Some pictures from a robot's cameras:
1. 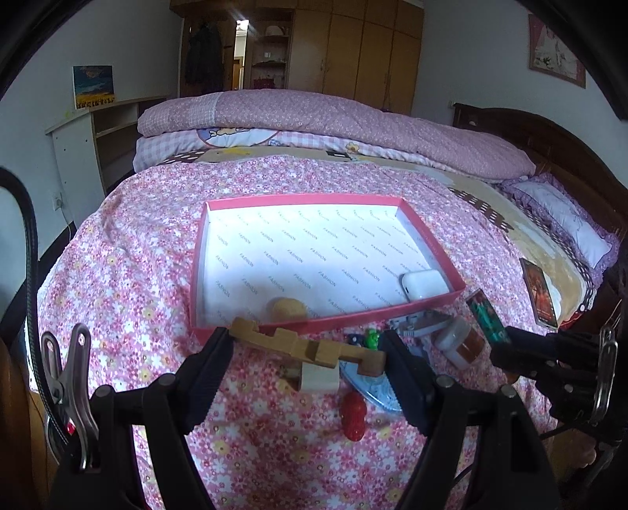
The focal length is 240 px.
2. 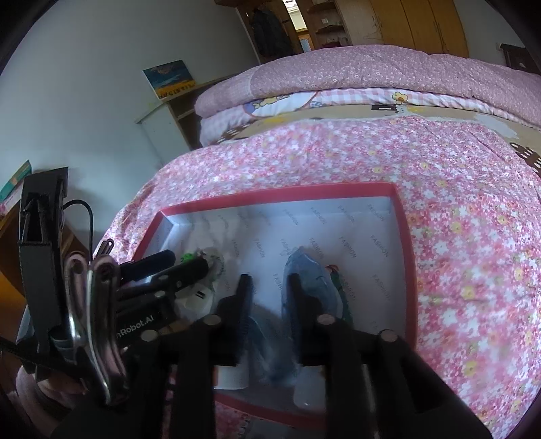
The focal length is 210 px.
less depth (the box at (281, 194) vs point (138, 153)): the box at (281, 194)
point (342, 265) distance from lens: 16 centimetres
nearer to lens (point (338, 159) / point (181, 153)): point (338, 159)
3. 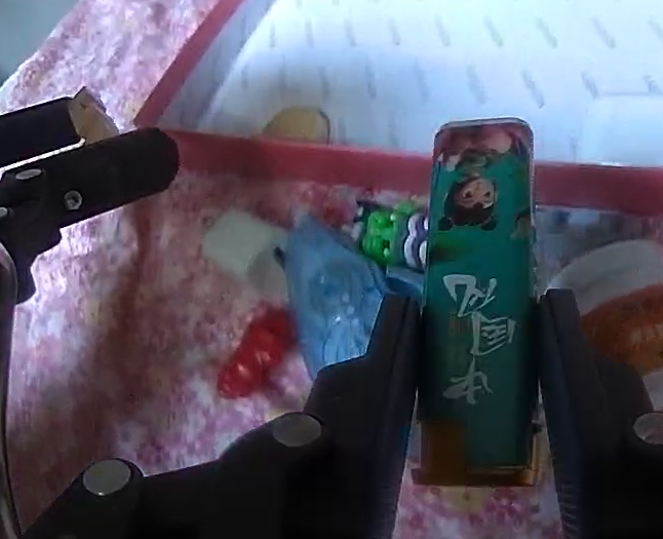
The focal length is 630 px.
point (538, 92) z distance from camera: 25 centimetres
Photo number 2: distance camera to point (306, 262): 15 centimetres
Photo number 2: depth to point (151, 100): 125 centimetres
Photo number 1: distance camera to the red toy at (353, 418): 15 centimetres
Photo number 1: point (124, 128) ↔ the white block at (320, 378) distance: 171 centimetres
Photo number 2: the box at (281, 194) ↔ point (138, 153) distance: 154 centimetres
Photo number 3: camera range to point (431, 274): 12 centimetres
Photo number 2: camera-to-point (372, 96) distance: 48 centimetres
